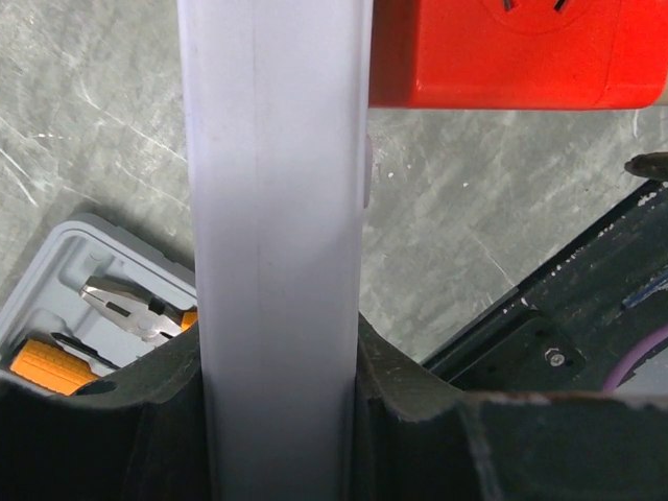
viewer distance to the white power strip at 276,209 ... 7.3cm
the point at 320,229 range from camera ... 7.5cm
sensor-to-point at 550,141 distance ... 25.6cm
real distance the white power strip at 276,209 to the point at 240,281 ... 1.4cm
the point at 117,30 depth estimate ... 20.2cm
